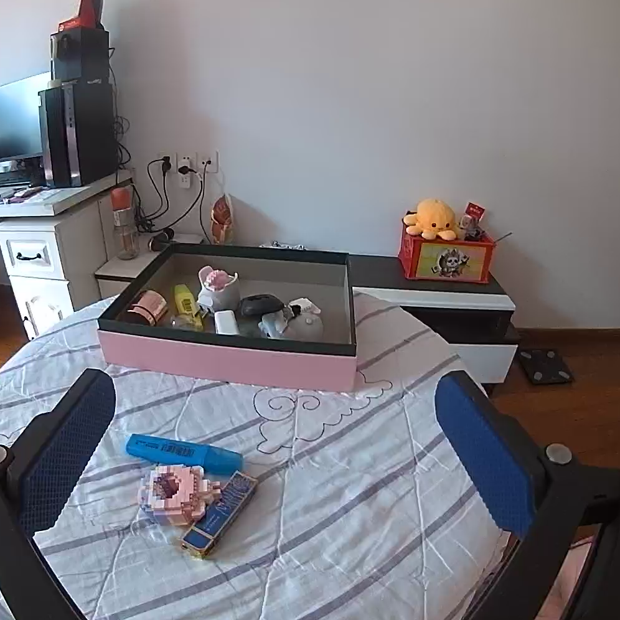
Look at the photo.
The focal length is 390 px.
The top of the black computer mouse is 76 mm above the tabletop.
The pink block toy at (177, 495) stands 24 mm high.
